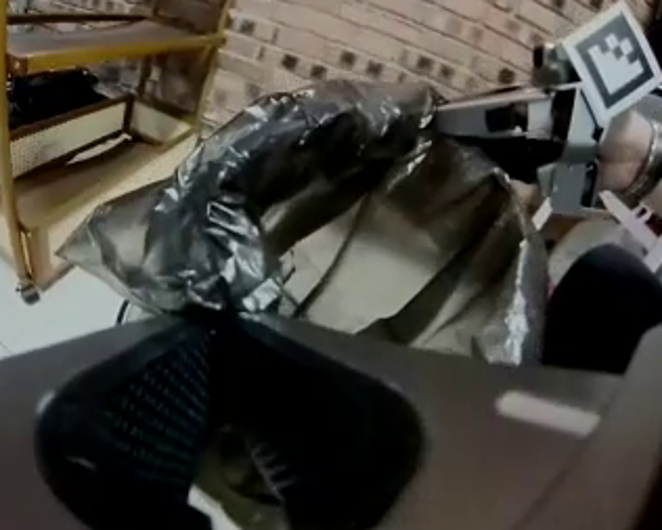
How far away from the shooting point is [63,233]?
42.4 centimetres

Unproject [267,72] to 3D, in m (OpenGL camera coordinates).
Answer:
(-0.152, 0.539, -0.779)

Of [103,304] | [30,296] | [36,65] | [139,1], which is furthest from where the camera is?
[139,1]

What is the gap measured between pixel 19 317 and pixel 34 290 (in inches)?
2.29

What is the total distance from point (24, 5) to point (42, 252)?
3.750 ft

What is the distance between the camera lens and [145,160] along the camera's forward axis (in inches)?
23.70

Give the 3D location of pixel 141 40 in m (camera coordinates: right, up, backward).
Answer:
(-0.308, 0.379, -0.381)

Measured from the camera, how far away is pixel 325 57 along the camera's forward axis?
750mm

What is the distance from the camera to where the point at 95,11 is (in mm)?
628

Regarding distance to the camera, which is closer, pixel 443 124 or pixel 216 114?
pixel 443 124

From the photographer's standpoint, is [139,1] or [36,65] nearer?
[36,65]

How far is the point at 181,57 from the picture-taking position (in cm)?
74.7

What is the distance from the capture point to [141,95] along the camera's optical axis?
30.96 inches

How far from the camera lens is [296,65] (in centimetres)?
76.6

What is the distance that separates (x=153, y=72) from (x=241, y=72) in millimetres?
321

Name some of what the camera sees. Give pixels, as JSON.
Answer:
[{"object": "bag", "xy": [432, 246]}]

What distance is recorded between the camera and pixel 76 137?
2.057ft

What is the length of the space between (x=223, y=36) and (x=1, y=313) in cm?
84.3
